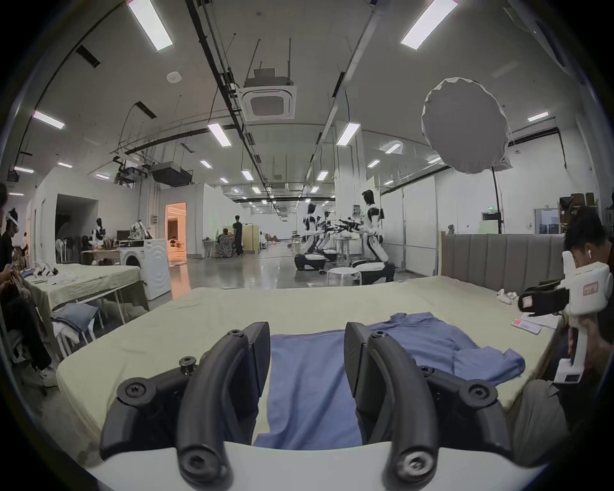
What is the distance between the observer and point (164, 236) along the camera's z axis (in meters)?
6.199

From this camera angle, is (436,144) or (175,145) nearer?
(436,144)

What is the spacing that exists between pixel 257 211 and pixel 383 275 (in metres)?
6.824

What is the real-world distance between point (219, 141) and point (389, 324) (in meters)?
5.281

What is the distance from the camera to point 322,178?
7.788 m

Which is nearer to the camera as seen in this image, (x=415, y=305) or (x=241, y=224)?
(x=415, y=305)

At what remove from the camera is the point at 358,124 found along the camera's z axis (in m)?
3.561

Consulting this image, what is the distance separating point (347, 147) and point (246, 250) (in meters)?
6.009

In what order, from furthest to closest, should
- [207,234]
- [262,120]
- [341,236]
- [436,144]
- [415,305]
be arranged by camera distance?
[207,234]
[262,120]
[341,236]
[436,144]
[415,305]

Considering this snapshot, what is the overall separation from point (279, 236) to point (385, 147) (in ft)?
21.602

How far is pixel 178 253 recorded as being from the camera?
650.4 centimetres

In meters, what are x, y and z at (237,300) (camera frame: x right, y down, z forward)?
(-0.395, 0.308, 0.957)

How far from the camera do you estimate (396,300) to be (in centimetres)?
88.7

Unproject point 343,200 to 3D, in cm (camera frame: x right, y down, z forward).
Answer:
(131.1, -165.1, 637.2)

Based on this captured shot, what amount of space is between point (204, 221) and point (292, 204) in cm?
406.7

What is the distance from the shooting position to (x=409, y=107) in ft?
14.156

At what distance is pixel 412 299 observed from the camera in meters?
0.861

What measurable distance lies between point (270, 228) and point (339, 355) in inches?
315.31

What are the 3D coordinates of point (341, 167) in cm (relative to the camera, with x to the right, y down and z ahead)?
(127.2, -291.9, 628.0)

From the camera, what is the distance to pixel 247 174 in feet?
23.948

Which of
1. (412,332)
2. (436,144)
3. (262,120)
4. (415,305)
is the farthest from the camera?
(262,120)

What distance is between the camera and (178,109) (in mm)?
3777

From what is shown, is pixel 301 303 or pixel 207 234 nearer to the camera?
pixel 301 303
